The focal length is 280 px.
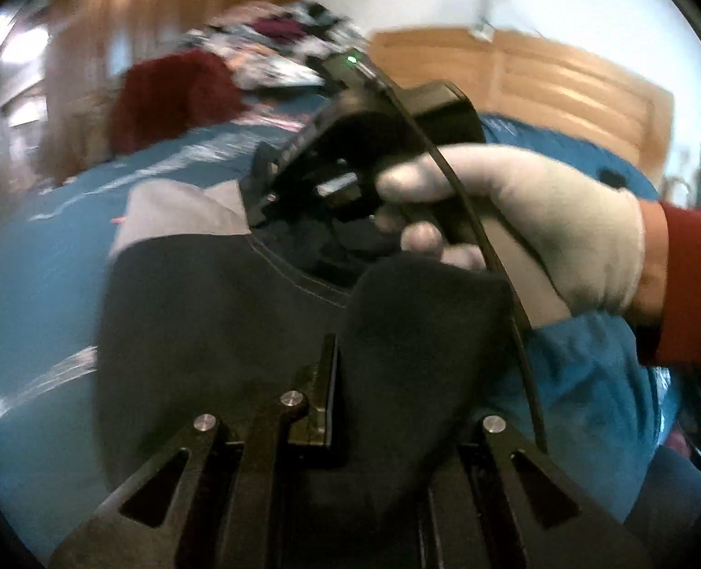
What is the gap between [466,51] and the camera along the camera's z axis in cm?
72.3

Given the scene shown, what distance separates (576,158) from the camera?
0.419m

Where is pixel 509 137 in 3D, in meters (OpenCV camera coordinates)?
(0.370, -0.339, 0.504)

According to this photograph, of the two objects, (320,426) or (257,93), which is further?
(257,93)

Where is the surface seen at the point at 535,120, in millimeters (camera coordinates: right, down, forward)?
(619, -543, 659)

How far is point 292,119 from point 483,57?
77.1 centimetres

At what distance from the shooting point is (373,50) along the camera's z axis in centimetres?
102.3

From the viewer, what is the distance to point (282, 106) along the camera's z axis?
1070 millimetres

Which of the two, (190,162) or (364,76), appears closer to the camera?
(364,76)

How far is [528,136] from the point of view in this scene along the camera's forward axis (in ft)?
1.599

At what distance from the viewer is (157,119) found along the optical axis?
873 mm

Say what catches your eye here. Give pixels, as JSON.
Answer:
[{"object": "pale glove", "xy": [528, 215]}, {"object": "red sleeve", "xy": [693, 284]}, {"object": "dark garment", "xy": [208, 316]}, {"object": "black cable", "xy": [488, 251]}, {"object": "teal patterned blanket", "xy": [48, 242]}]

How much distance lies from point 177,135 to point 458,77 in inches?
47.72

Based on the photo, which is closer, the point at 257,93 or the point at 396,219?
the point at 396,219

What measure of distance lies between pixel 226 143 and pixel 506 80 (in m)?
0.962

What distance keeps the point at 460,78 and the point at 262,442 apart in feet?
3.891

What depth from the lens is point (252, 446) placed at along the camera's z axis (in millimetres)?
63

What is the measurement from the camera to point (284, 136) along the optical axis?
69.1cm
